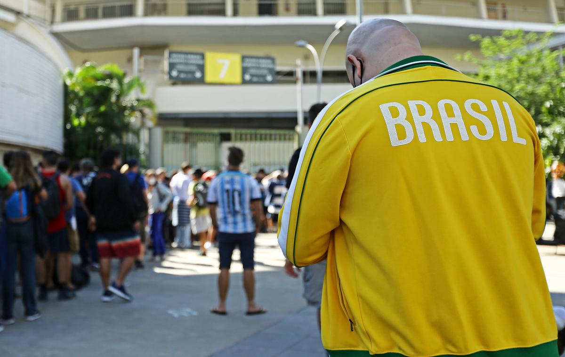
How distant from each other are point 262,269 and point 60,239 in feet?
13.8

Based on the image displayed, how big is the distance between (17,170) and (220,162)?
86.3 ft

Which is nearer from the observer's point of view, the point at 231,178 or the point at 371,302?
the point at 371,302

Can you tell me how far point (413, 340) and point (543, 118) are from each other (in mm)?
13675

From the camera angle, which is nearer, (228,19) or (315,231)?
(315,231)

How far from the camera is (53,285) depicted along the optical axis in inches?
340

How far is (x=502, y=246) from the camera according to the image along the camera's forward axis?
1745mm

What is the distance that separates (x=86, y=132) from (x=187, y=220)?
455 inches

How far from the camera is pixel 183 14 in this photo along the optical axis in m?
35.8

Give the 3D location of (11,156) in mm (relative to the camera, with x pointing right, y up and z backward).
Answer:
(-3184, 262, -7070)

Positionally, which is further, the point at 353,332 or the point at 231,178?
the point at 231,178

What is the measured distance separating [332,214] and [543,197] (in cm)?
81

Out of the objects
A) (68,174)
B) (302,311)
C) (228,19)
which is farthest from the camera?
(228,19)

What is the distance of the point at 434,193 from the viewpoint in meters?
1.71

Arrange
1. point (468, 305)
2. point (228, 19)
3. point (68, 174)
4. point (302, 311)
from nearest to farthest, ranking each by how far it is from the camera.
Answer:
point (468, 305)
point (302, 311)
point (68, 174)
point (228, 19)

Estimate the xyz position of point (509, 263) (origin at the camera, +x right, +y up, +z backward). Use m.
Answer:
(0.66, -0.25, -1.75)

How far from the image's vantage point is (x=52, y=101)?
17.7 meters

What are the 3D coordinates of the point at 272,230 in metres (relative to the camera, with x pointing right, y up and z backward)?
(-0.36, -1.84, -21.48)

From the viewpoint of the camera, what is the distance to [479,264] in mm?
1724

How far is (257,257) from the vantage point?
13.3 metres

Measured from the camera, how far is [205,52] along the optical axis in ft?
94.5

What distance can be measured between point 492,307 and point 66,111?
23630 mm

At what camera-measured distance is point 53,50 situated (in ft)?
91.0
